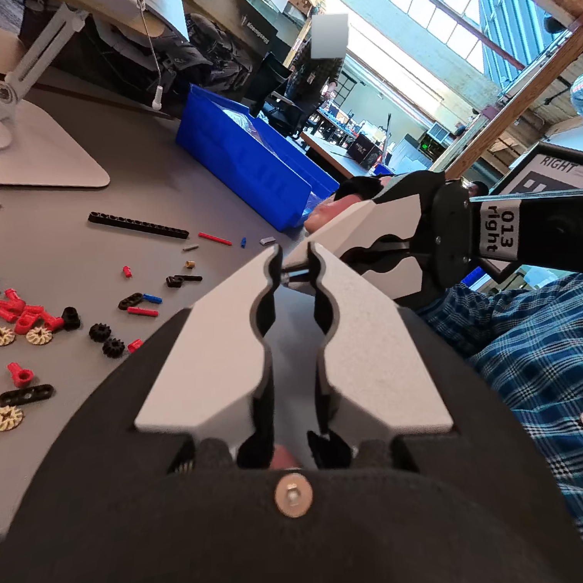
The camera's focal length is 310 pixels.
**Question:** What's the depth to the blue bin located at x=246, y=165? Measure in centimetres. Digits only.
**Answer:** 53.3

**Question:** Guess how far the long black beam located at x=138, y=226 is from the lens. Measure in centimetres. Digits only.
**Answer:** 33.0

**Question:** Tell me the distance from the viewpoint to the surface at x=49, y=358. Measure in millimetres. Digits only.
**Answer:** 200

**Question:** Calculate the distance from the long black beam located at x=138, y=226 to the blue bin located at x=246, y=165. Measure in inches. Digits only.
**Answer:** 10.5

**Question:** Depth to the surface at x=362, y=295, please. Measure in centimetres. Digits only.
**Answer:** 10.0

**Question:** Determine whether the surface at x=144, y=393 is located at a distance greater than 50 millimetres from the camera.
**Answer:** yes

